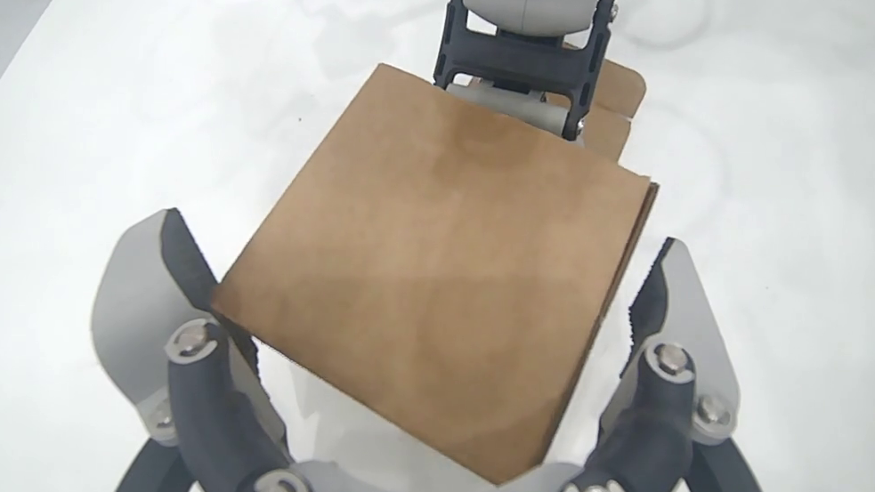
(1) check: width of the cardboard at (445, 254) < 4 centimetres?
Solution: No
(2) What's the range from the camera to the cardboard at (445, 254) in cm?
Solution: The cardboard at (445, 254) sits 9.8 centimetres from the camera.
